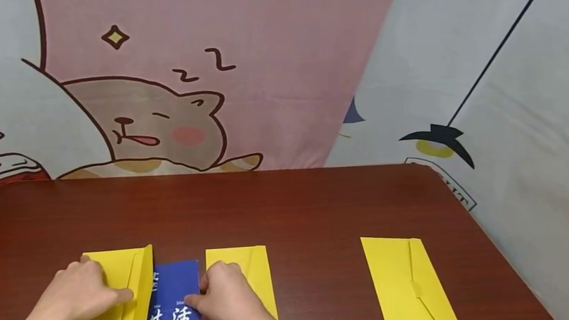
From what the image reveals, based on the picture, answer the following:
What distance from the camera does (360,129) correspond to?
73.8 cm

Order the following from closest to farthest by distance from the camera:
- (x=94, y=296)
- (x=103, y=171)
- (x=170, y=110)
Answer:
(x=94, y=296)
(x=170, y=110)
(x=103, y=171)

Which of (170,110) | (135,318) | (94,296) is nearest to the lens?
(94,296)

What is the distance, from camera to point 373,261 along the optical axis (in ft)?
2.019

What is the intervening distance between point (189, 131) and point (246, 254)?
0.930 feet

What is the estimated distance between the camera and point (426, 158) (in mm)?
825

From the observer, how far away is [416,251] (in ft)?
2.123

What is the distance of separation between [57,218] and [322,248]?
1.727 ft

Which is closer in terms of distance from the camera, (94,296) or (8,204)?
(94,296)

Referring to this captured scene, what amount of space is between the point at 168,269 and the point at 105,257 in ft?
0.397

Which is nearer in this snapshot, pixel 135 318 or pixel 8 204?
pixel 135 318

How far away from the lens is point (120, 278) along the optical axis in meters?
0.513

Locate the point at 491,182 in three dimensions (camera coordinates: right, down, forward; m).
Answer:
(0.389, 0.049, 0.709)

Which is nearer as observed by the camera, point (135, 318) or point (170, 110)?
point (135, 318)

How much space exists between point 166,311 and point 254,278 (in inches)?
5.92

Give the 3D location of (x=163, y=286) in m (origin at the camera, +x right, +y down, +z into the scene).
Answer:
(-0.200, 0.233, 0.520)

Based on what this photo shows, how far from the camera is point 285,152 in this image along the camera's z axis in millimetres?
750

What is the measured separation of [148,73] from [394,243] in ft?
1.819

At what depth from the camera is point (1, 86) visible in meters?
0.494

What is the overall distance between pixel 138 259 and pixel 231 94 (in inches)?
14.35

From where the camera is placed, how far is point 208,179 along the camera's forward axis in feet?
2.452

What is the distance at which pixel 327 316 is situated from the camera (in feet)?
1.725

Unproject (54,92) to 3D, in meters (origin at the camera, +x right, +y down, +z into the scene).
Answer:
(-0.403, -0.132, 0.527)
